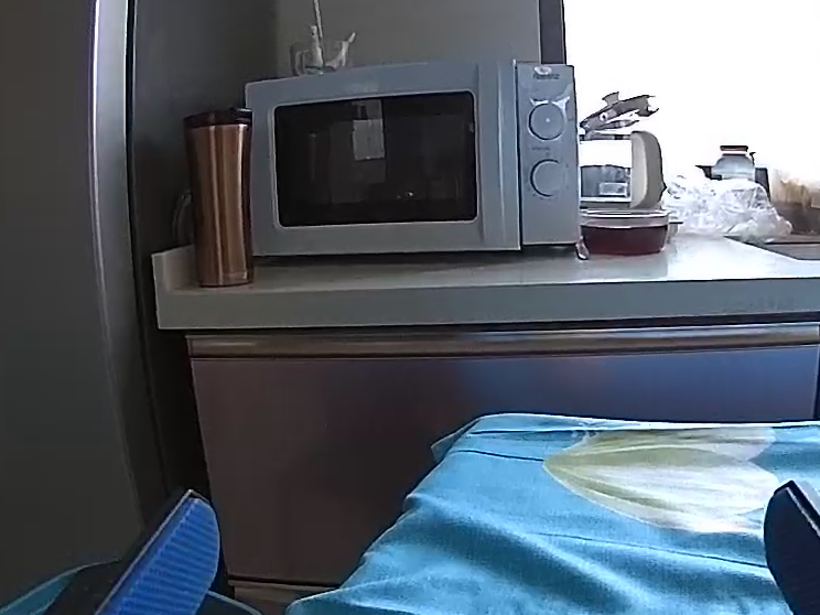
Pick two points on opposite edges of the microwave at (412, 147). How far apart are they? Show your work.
Real span ≈ 24.3 cm
Edges: (410, 63), (415, 251)
Span in pixels = √((415 − 410)² + (251 − 63)²) = 188 px
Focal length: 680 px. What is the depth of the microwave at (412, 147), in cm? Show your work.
Depth = focal length × real span / span in pixels = 680 × 24.3 / 188 = 87.9 cm
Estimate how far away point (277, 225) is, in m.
0.88
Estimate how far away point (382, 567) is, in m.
0.32
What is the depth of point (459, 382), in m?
0.71
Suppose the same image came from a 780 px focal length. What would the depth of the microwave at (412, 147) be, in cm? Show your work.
Depth = focal length × real span / span in pixels = 780 × 24.3 / 188 = 100.8 cm
